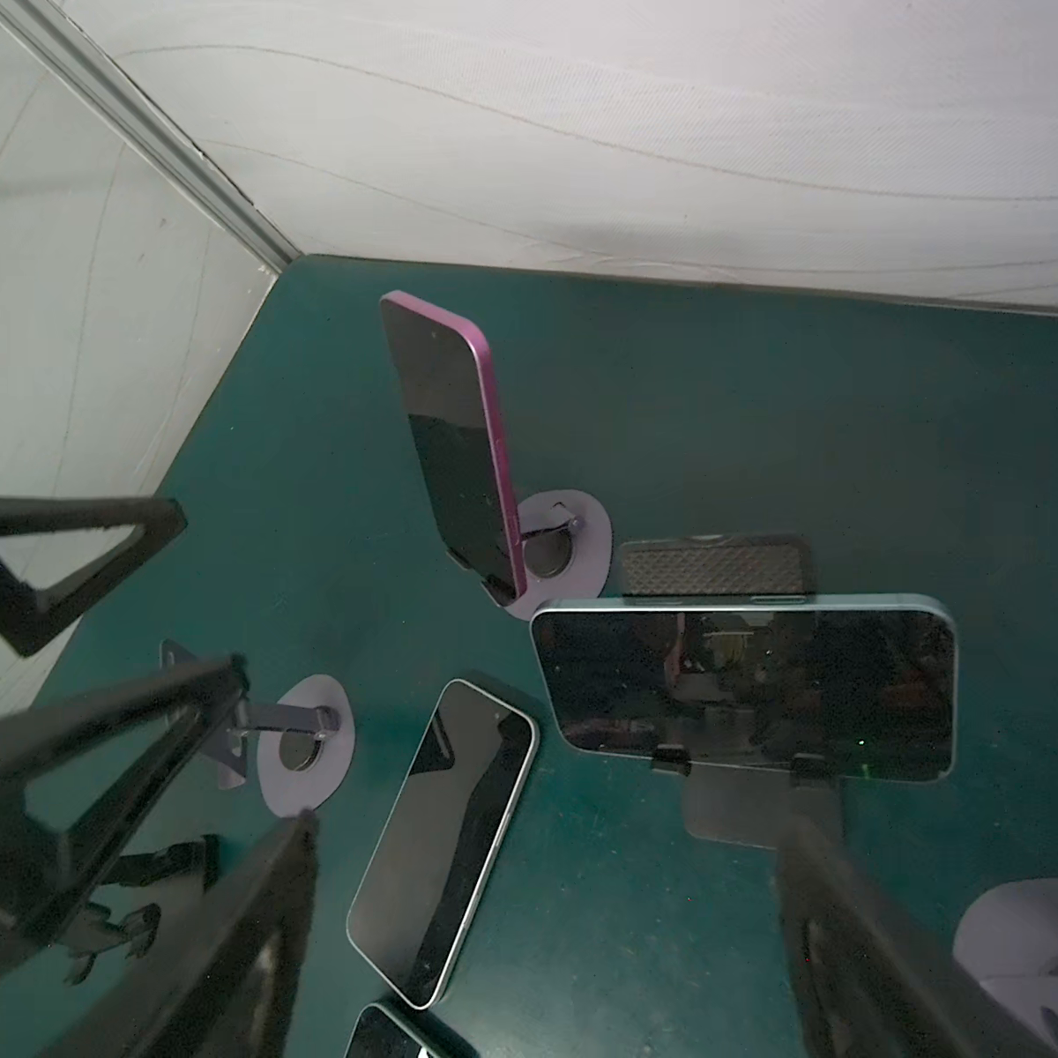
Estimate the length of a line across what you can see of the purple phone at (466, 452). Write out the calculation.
True span ≈ 15.3 cm
Edges: (428, 303), (505, 605)
Span in the image = √((505 - 428)² + (605 - 303)²) = 312 px
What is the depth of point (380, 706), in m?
0.394
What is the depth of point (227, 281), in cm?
65.8
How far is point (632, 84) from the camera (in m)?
0.312
